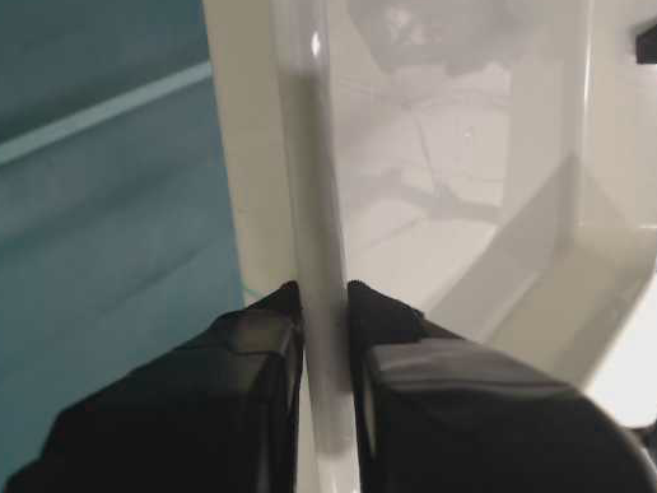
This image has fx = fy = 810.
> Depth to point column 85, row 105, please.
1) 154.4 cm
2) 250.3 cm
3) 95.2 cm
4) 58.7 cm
4
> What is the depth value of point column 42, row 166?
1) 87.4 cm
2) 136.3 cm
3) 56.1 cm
3
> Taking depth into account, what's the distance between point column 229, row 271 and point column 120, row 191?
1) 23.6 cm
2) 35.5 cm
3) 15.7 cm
3
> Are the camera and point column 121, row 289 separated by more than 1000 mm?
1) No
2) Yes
1
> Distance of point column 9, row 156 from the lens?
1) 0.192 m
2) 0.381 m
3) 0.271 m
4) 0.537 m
4
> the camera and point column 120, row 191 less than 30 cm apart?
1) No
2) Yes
1
